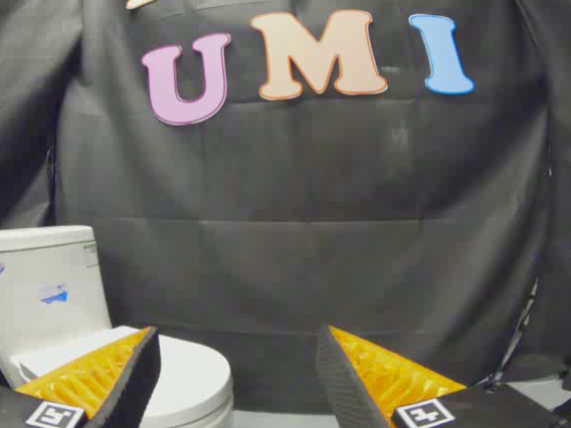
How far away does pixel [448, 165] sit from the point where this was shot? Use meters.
0.797 m.

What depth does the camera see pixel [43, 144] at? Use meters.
0.829 m.

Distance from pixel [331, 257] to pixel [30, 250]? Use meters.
0.736 m.

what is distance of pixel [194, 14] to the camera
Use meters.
0.805 m.

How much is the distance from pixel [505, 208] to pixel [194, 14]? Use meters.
1.125 m.

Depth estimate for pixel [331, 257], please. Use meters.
0.863 m.

